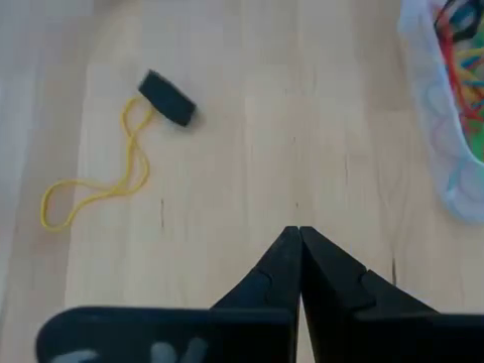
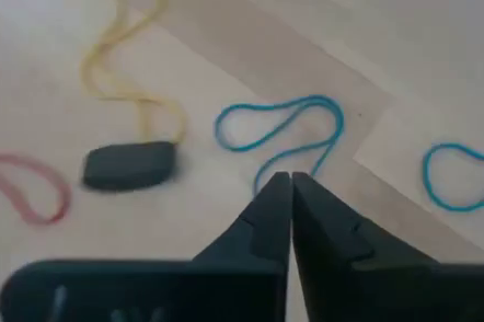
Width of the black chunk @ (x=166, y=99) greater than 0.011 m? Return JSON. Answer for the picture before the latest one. {"estimate": true}
